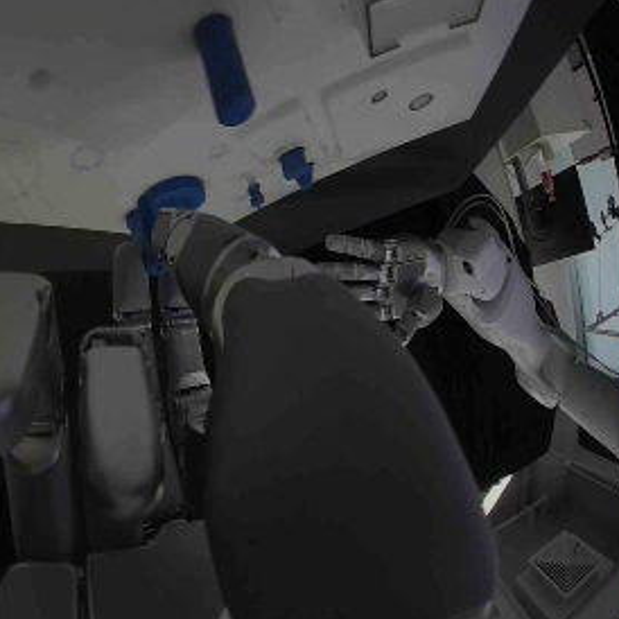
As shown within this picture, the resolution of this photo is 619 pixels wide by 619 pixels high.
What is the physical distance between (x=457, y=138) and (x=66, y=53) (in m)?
0.430

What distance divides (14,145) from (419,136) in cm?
36.5

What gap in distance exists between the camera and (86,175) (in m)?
0.163

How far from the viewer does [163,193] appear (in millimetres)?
222

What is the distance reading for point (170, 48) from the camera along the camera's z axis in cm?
10.4

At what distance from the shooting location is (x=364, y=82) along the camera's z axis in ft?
0.632

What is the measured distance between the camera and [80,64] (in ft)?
0.276

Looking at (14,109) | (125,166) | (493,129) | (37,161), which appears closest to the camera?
(14,109)

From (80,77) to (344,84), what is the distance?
16.4cm

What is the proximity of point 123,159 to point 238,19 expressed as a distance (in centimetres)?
11.7

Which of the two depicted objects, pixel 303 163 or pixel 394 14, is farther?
pixel 303 163

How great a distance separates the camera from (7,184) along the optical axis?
11.8 cm

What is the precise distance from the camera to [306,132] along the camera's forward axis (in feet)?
0.777

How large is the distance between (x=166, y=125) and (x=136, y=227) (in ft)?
0.381

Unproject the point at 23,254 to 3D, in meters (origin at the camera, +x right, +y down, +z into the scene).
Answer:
(-0.263, -0.048, 0.199)

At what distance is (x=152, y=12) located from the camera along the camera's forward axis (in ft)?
0.276

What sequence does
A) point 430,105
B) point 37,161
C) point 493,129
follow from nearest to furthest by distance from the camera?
point 37,161, point 430,105, point 493,129

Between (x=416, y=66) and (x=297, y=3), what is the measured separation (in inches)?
4.12

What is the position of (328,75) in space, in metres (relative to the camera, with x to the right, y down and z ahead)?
(0.018, -0.124, 0.184)

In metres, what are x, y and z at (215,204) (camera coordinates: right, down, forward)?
(-0.098, -0.093, 0.312)

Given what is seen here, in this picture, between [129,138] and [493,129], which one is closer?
[129,138]

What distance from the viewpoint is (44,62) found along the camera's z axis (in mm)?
72

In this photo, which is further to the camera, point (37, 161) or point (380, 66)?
point (380, 66)
